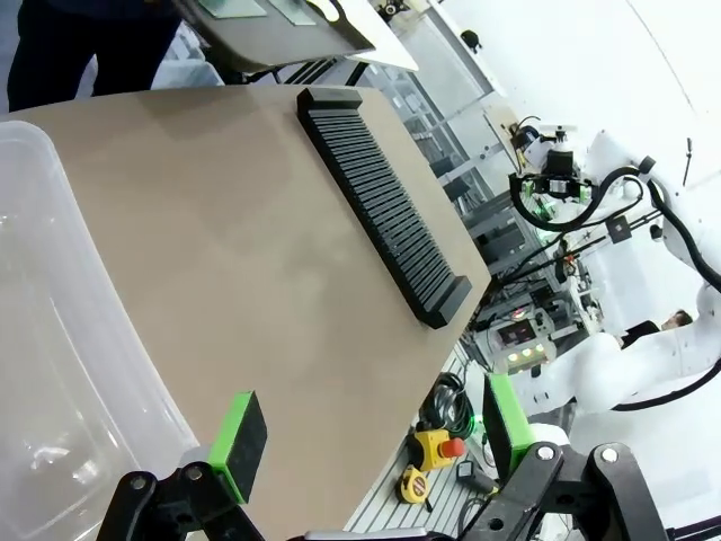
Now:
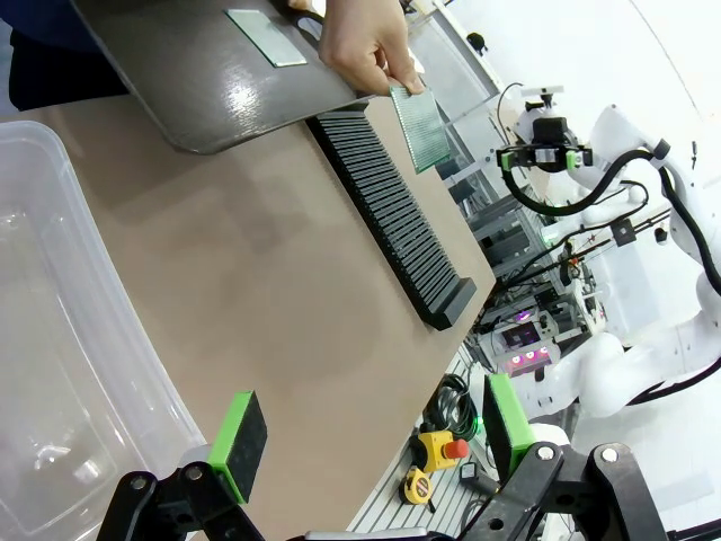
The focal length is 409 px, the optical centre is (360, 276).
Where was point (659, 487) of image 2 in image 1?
[655, 483]
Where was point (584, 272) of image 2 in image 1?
[579, 269]
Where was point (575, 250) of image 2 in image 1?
[570, 247]
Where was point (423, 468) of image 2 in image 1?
[419, 467]
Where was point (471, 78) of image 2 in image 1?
[465, 75]
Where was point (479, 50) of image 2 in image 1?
[473, 47]
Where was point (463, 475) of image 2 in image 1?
[460, 473]
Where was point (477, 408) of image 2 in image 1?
[473, 407]
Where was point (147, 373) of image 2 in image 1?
[139, 375]
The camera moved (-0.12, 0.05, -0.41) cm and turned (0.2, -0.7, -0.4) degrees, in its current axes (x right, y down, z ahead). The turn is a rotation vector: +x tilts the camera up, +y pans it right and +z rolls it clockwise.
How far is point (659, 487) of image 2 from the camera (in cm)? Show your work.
Same point in image 1: (655, 483)
Lens distortion: too large to triangulate
Depth by eye: about 214.9 cm
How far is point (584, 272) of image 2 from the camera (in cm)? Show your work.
Same point in image 1: (579, 269)
Lens distortion: too large to triangulate
Depth by eye: about 252.4 cm
